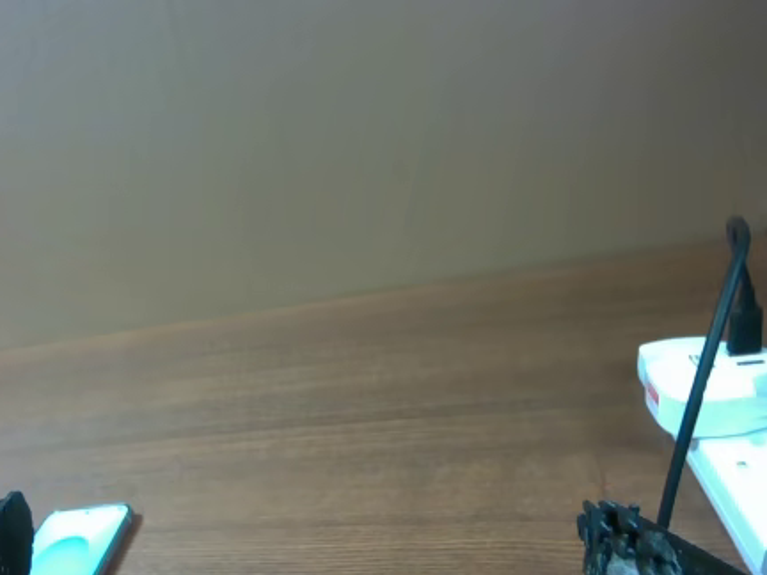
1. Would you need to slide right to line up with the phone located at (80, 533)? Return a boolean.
false
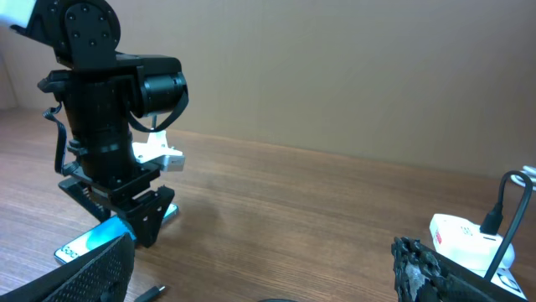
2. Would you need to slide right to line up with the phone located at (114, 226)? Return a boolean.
false
